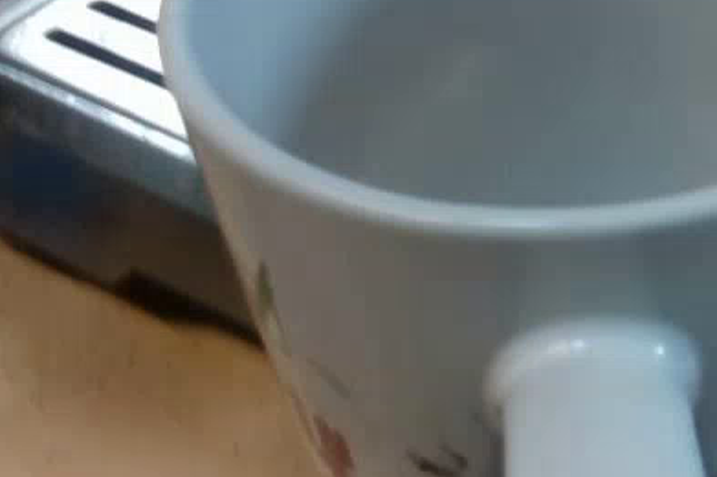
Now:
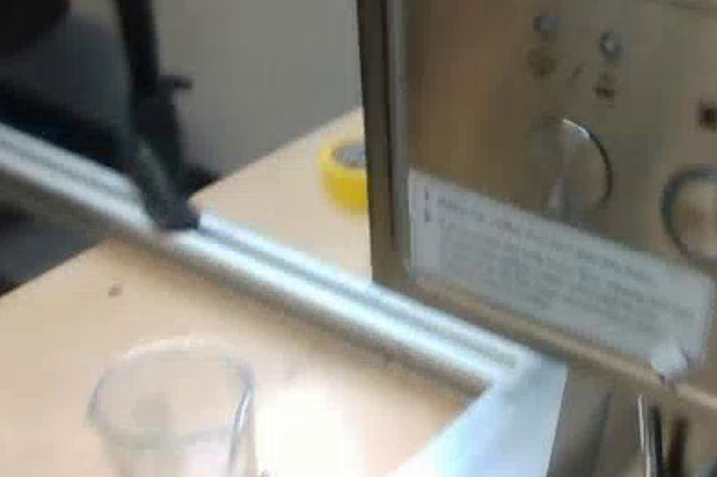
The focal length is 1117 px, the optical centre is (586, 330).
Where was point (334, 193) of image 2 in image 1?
out of view
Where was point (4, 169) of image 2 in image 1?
out of view
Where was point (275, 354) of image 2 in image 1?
out of view
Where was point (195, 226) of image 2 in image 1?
out of view
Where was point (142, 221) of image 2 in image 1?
out of view
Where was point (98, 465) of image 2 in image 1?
out of view
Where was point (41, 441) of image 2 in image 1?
out of view
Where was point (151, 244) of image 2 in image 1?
out of view
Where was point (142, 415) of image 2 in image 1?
out of view
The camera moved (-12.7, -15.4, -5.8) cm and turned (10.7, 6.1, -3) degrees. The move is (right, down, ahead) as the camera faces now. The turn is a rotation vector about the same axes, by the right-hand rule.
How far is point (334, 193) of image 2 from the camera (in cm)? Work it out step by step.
In image 1: out of view, so can't triangulate
Estimated depth ≈ 71.2 cm
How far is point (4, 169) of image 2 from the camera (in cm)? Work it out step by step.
In image 1: out of view, so can't triangulate
Estimated depth ≈ 67.1 cm
